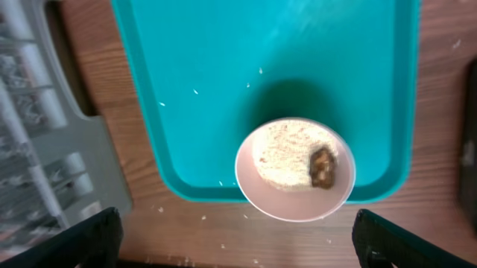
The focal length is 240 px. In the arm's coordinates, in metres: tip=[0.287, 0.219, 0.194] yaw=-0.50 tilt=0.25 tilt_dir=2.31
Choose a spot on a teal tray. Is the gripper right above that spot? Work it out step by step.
Teal tray: pixel (332, 48)
Going straight down, the gripper lands at: (278, 104)
Offset right in the image ≈ 0.051 m
Offset up in the image ≈ 0.063 m
Image right, in the arm's axes = (cos(yaw), sin(yaw)) = (cos(-0.50), sin(-0.50)) = (0.878, -0.479)
Image up, in the arm's axes = (-sin(yaw), cos(yaw)) = (0.479, 0.878)
Move = offset right × image right + offset up × image up = 0.051 × (0.878, -0.479) + 0.063 × (0.479, 0.878) = (0.075, 0.031) m
Target = tip + move = (0.287, 0.219) + (0.075, 0.031) = (0.362, 0.250) m
Distance to move = √(0.075² + 0.031²) = 0.081 m
Lined up (within 0.02 m)? 0.081 ≥ 0.02, so no
